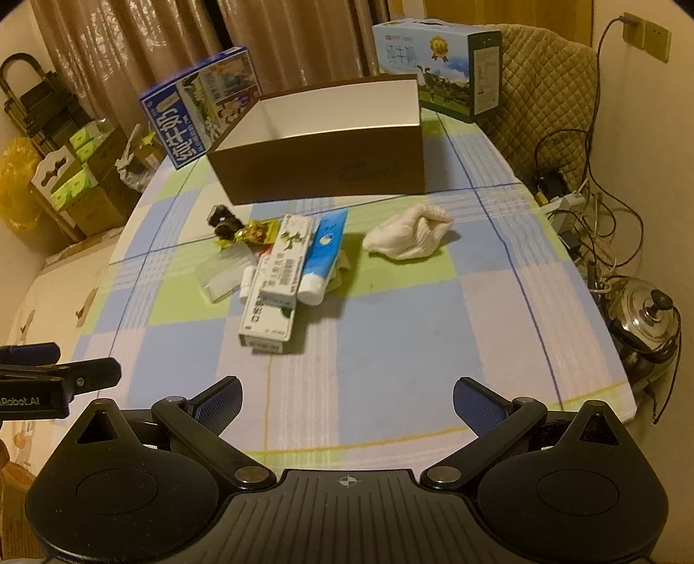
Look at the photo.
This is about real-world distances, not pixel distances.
As the crow flies, the spot at x=526, y=62 to the spot at x=533, y=314 is 71.1 cm.
Along the viewing axis, the spot at x=452, y=156 lies beyond the spot at x=533, y=314 by 20.9 cm.
Between the spot at x=411, y=402 and the spot at x=526, y=62, the object deeper in the scene is the spot at x=526, y=62.
The distance of the spot at x=440, y=70 from the spot at x=411, y=402 is about 62.6 cm.
distance from the spot at x=452, y=156 to the spot at x=189, y=104 is roughly 59.9 cm
The camera is separated from the spot at x=142, y=243 by 56.5 cm.
Relative to the camera, the spot at x=189, y=104 sits at a depth of 63.0 cm.
